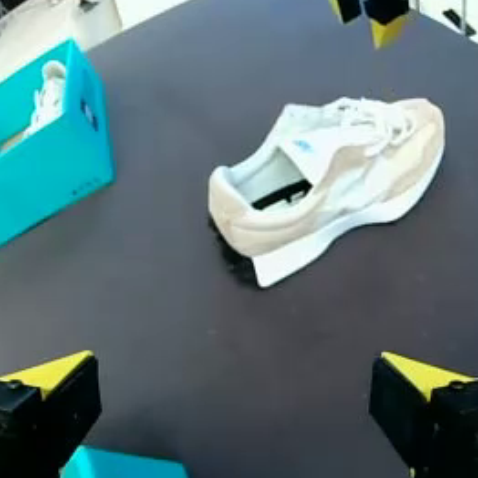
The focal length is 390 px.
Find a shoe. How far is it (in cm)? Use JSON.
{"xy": [331, 177], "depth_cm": 32.6}
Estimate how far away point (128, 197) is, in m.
0.531
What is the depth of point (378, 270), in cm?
35.8
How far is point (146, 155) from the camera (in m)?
0.577
